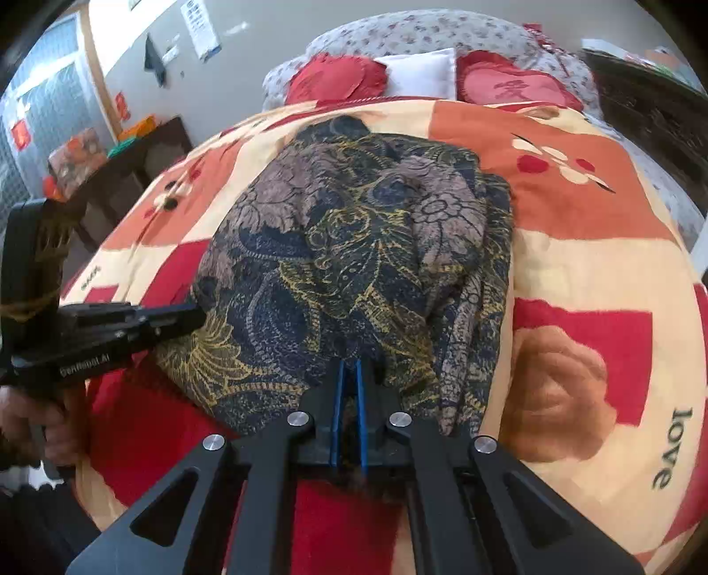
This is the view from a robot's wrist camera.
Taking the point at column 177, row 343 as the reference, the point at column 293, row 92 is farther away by 597 mm.
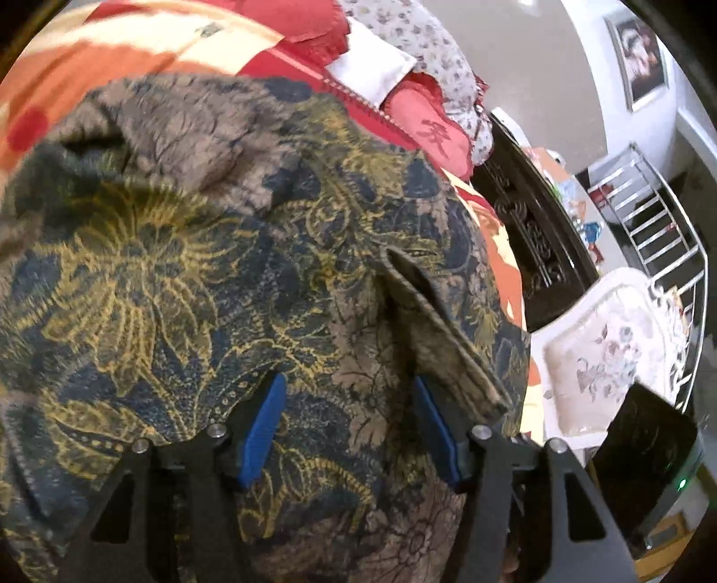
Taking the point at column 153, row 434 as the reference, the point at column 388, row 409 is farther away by 70 mm.
